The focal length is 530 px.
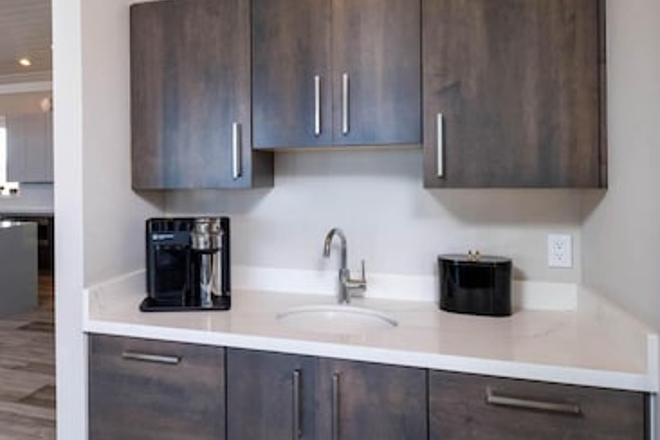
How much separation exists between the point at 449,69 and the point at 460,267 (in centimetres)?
65

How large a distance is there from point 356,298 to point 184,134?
2.90ft

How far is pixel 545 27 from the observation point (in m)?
1.60

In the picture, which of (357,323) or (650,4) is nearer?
(650,4)

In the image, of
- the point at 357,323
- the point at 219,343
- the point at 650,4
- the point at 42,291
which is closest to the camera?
the point at 650,4

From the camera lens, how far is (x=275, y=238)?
2.17 m

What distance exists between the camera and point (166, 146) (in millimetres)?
1862

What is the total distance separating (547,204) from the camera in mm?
1994

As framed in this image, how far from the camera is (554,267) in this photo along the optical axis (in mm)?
2006

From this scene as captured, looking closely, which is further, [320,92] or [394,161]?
[394,161]

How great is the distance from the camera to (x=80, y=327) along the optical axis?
168cm

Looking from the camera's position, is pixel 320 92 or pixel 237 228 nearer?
pixel 320 92

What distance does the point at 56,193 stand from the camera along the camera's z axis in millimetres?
1693

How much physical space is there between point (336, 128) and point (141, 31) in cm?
83

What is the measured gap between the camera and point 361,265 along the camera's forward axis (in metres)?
2.07

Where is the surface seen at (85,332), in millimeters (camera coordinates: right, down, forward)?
(-809, 373, 1677)

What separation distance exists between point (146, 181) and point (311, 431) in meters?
1.03

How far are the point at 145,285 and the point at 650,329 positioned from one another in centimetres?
158

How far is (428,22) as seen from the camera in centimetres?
165

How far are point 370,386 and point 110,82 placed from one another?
133 centimetres

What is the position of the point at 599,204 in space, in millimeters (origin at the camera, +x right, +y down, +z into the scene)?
(798, -55, 1758)

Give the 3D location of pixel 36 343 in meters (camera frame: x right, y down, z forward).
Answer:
(-2.40, 1.02, 4.10)

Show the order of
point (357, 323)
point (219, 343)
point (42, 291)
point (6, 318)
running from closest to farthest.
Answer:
point (219, 343) < point (357, 323) < point (6, 318) < point (42, 291)
